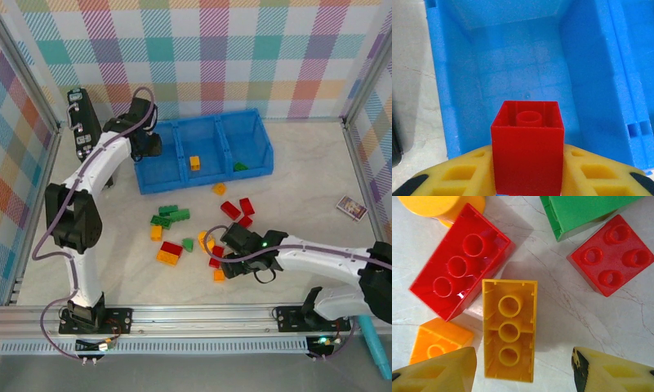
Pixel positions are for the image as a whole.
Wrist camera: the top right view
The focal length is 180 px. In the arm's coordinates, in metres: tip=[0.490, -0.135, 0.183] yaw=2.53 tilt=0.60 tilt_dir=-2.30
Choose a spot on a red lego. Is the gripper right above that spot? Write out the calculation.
Red lego: pixel (528, 155)
Where the gripper would land: (527, 155)
Offset right in the picture ≈ -0.001 m
Offset up in the picture ≈ 0.003 m
Picture right, in the arm's axes = (cos(yaw), sin(yaw)) = (cos(2.53), sin(2.53)) = (-0.819, 0.574)
Picture up, in the arm's axes = (-sin(yaw), cos(yaw)) = (-0.574, -0.819)
Move = offset right · picture right + offset up · picture up = -0.001 · (-0.819, 0.574) + 0.003 · (-0.574, -0.819) = (-0.001, -0.003) m
Goal = tip + move = (0.490, -0.135) + (-0.001, -0.003) = (0.489, -0.138) m
Length of the move = √((-0.001)² + (-0.003)²) = 0.003 m
Lined up (within 0.02 m)? 0.003 < 0.02, so yes
